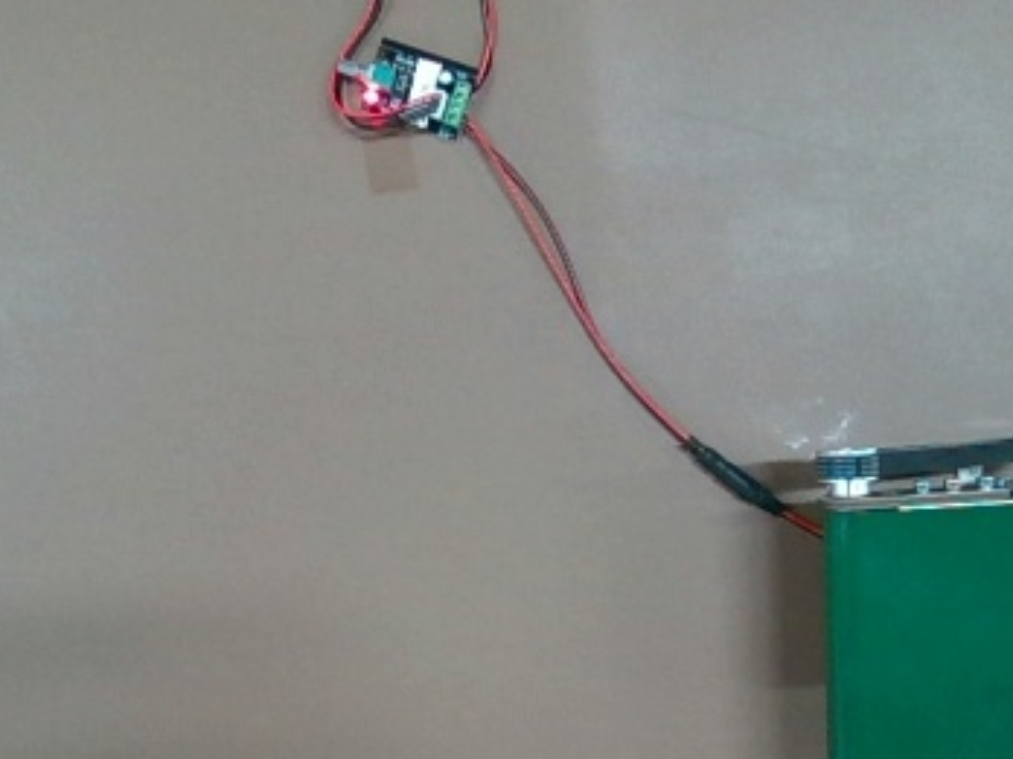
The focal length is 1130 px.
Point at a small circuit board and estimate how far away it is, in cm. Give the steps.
Location: (429, 82)
Edge pixels: (367, 72), (466, 105)
Span in pixels = sqrt((466 - 367)^2 + (105 - 72)^2) = 104 px
Actual span: about 5.0 cm
Depth = focal length * actual span / span in pixels = 1130 * 5.0 / 104 = 54.3 cm
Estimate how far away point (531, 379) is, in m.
0.565
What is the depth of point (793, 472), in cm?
56.9
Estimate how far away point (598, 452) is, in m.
0.570
